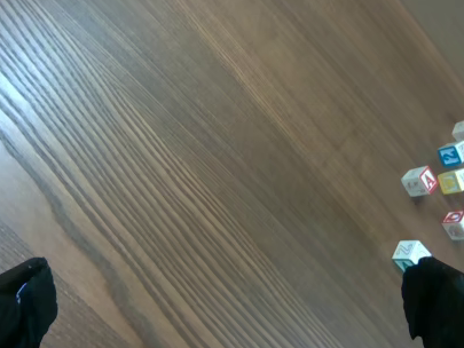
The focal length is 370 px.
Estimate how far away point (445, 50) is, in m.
0.646
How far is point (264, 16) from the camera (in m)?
0.481
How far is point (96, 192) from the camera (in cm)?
33.4
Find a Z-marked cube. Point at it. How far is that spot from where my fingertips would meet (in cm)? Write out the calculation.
Where the fingertips would meet: at (232, 277), depth ≈ 9.5 cm
Z-marked cube: at (411, 252), depth ≈ 46.9 cm
Forward = object depth − fingertip depth = 46.9 − 9.5 = 37.4 cm
Right of the fingertips ≈ 22.3 cm
Down from the fingertips ≈ 10.1 cm
Distance = √(forward² + right² + down²) = √(37.4² + 22.3² + 10.1²) = 44.7 cm
